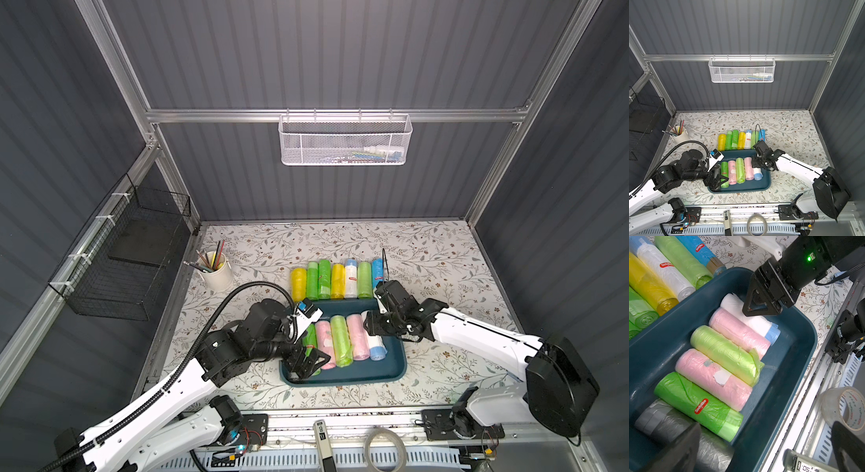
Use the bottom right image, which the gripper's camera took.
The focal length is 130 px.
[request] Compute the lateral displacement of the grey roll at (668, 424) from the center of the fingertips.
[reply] 14.2 cm left
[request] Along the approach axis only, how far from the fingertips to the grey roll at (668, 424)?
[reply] about 6.8 cm
